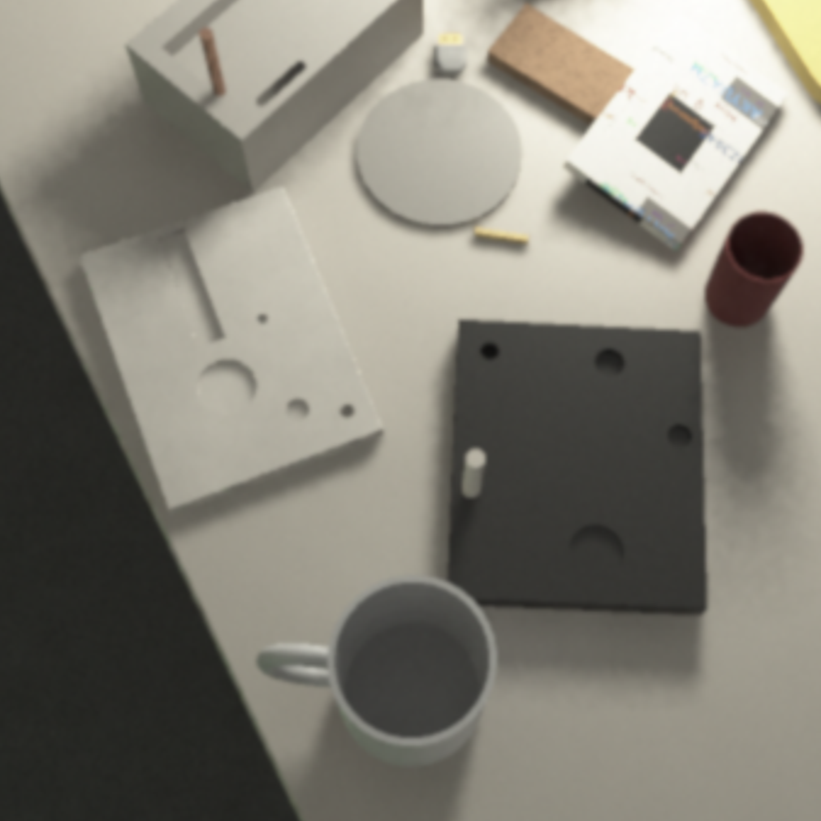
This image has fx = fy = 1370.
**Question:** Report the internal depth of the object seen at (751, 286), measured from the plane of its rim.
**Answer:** 2.5 in

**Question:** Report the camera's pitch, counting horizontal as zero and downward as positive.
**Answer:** 71 degrees

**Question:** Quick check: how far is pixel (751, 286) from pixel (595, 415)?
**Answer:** 4.3 in

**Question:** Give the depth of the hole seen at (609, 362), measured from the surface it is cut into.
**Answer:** 0.2 in

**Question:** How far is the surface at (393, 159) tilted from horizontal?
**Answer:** 0 degrees

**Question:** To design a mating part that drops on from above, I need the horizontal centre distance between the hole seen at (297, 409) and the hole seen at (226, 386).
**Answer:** 1.6 in

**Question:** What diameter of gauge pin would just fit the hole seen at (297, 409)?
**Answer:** 0.5 in

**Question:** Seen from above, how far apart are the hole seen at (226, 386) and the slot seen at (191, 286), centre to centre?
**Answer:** 2.5 in

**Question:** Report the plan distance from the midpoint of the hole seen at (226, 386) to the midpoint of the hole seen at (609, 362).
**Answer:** 8.3 in

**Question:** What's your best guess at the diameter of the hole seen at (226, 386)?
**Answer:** 1.3 in

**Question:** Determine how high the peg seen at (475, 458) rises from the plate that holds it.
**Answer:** 2.2 in

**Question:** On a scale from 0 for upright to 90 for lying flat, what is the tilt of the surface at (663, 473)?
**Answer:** 90 degrees

